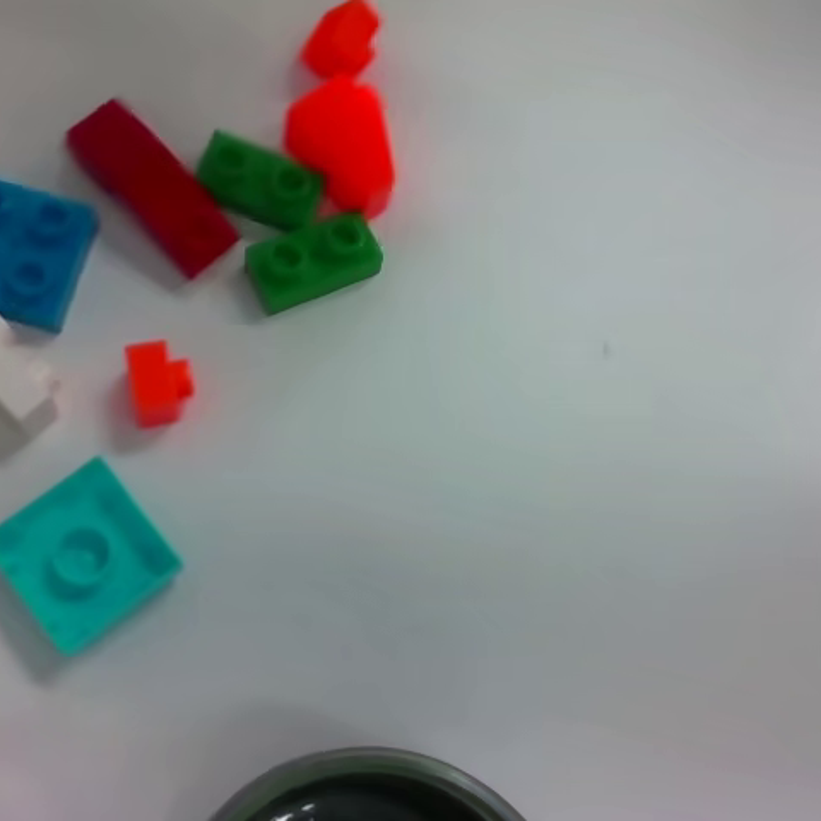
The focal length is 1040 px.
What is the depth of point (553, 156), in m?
0.282
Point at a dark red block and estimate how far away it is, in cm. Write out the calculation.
Position in the image: (112, 144)
Opposite edges: (88, 117), (217, 256)
Size in the image = sqrt((217 - 88)**2 + (256 - 117)**2) = 190 px
Physical size ~ 4.8 cm
Distance = focal length * physical size / size in the image = 1040 * 4.8 / 190 = 26.3 cm
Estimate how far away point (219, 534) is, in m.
0.244
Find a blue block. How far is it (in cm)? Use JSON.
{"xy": [12, 252], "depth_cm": 25.2}
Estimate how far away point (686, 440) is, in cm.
26.0
